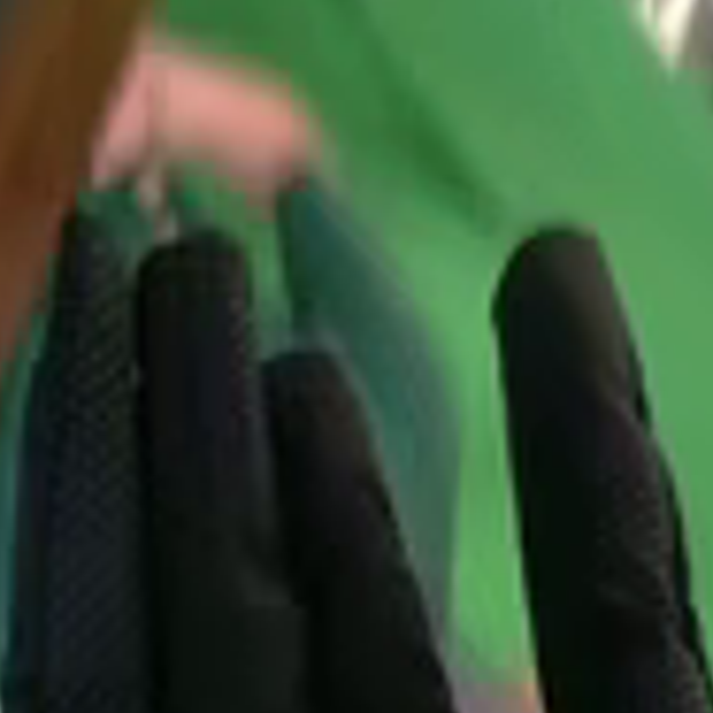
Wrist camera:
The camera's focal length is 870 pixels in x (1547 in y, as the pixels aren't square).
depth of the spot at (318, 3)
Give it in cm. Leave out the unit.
142.5
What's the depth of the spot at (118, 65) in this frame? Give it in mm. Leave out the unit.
499
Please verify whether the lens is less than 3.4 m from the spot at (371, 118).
Yes
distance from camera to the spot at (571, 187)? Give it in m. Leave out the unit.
1.430
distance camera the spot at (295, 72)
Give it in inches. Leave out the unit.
55.4
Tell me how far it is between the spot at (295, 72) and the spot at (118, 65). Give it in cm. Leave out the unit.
92.3
